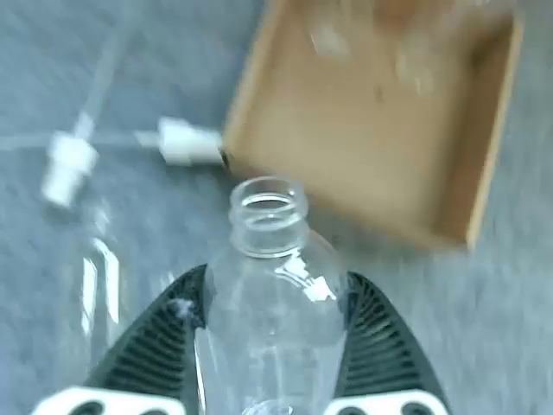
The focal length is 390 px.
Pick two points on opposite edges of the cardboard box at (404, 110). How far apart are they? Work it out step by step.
True span ~ 16.1 cm
Endpoints: (242, 75), (500, 131)
Span in pixels = sqrt((500 - 242)**2 + (131 - 75)**2) = 264 px
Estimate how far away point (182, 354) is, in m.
0.090
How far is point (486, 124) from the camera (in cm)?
25.0
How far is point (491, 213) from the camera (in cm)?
27.2
